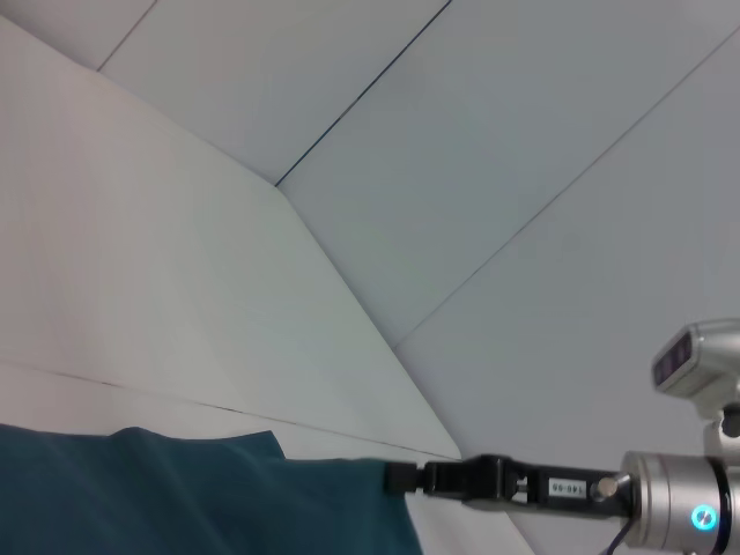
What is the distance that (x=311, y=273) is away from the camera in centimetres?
99.1

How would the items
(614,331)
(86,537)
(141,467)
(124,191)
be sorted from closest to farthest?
(86,537)
(141,467)
(124,191)
(614,331)

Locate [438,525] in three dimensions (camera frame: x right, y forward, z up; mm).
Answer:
(75, 690, -237)

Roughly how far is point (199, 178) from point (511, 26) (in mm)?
508

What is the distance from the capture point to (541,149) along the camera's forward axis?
972 mm

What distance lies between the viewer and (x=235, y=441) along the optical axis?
0.510 m

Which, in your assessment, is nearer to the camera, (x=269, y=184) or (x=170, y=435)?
(x=170, y=435)

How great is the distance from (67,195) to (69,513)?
328mm

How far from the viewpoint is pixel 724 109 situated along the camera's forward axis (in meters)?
0.861

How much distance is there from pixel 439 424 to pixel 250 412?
432mm

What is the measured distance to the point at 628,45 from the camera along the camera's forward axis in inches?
36.94

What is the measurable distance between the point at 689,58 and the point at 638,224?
0.725 feet

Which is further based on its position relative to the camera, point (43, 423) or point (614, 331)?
point (614, 331)

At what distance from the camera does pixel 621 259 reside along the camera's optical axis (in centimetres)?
88.4

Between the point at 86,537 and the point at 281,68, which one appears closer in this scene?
the point at 86,537

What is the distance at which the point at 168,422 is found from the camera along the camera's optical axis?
1.527 ft

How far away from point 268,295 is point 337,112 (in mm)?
470

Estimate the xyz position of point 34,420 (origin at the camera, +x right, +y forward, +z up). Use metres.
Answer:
(-0.173, 0.376, -0.073)

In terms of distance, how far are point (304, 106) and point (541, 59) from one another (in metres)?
0.363

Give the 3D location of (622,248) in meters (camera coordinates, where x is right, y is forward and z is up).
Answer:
(0.326, 0.887, 0.043)

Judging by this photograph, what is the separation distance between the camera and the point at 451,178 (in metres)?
1.038

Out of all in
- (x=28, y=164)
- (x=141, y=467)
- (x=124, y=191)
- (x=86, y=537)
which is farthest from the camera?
(x=124, y=191)

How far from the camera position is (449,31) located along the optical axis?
3.594 ft
